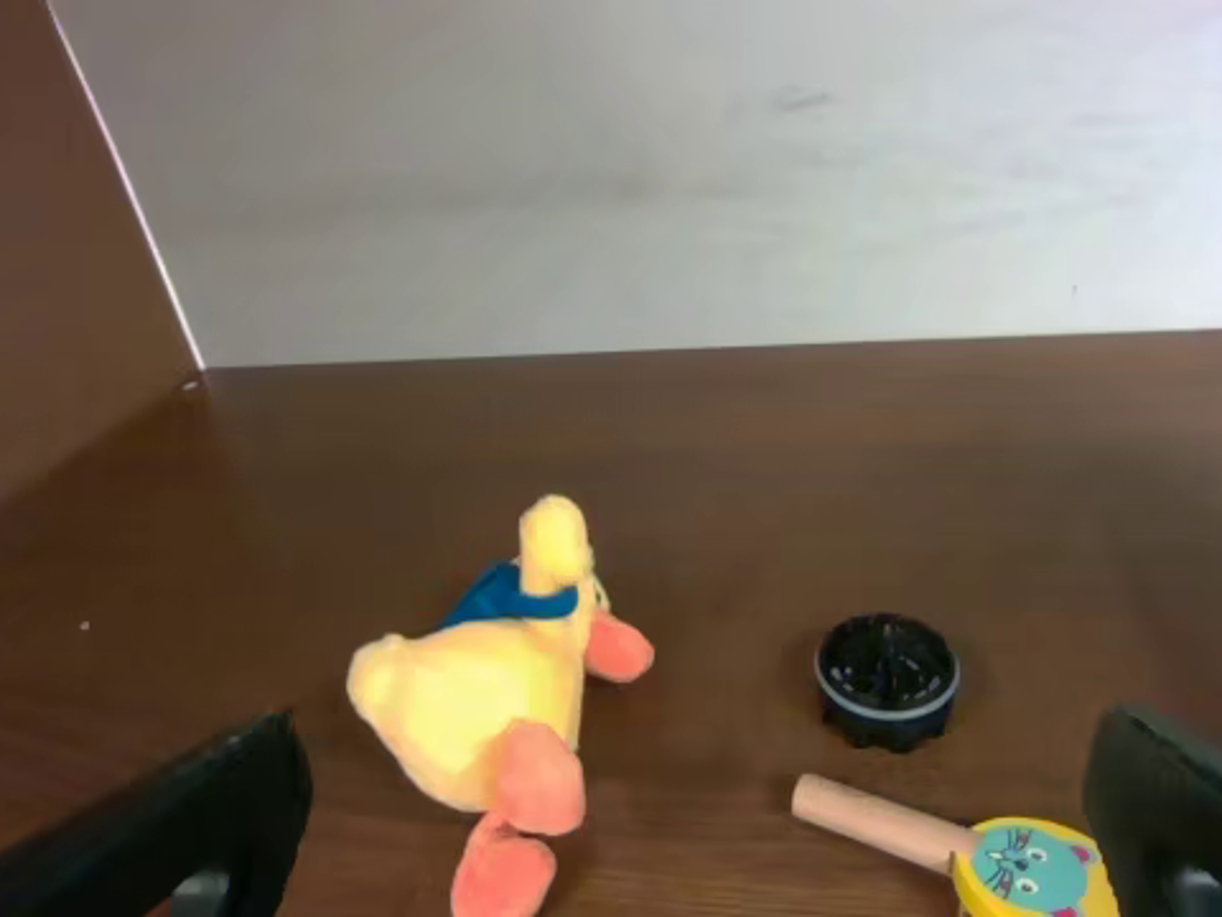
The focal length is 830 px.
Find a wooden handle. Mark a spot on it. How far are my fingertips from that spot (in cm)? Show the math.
Where the fingertips would meet: pixel (695, 753), depth ≈ 9.5 cm
Wooden handle: pixel (912, 836), depth ≈ 25.5 cm
Forward = object depth - fingertip depth = 25.5 - 9.5 = 16.0 cm
Right of the fingertips ≈ 6.6 cm
Down from the fingertips ≈ 8.3 cm
Total distance = √(forward² + right² + down²) = √(16.0² + 6.6² + 8.3²) = 19.2 cm
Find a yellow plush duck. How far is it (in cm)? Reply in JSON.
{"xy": [464, 696], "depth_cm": 26.6}
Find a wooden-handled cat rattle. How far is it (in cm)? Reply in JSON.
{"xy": [1019, 864], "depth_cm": 23.8}
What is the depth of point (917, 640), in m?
0.32
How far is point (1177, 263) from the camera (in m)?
0.56
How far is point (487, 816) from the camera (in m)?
0.27
